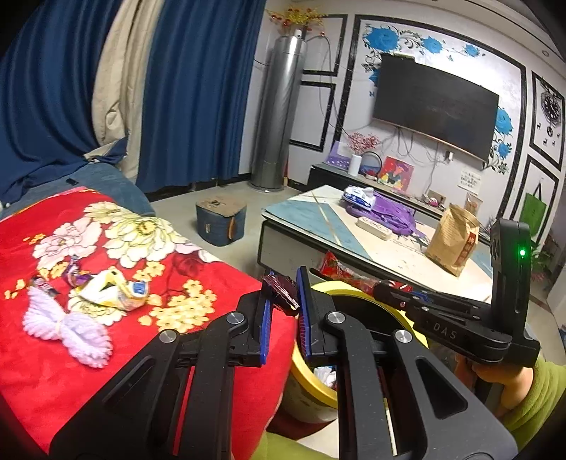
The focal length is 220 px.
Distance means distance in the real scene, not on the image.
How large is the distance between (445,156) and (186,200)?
246.8 cm

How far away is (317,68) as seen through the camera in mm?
1977

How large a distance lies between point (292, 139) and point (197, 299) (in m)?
2.466

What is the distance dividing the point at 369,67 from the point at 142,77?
210.0 centimetres

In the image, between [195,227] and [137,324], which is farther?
[195,227]

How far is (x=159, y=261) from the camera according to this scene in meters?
0.279

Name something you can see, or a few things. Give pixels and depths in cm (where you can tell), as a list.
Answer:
- red floral blanket (52,375)
- small dark crumpled wrapper (281,288): 9.5 cm

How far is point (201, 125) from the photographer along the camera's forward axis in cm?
175.7

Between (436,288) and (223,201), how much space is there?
4.114 feet

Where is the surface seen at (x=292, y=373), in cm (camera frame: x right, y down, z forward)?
(1.3, 19.7, 24.3)

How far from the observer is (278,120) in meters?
2.102

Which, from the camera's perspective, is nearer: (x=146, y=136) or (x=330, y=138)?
(x=146, y=136)

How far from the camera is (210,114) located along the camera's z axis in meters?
1.761

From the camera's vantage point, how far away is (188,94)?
1.486m

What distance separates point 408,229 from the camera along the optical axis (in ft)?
3.010

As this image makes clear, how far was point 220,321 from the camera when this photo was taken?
0.074 metres

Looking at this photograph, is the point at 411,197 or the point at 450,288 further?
the point at 411,197

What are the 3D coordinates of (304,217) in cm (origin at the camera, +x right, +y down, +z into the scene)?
(9.0, -3.5, 91.1)
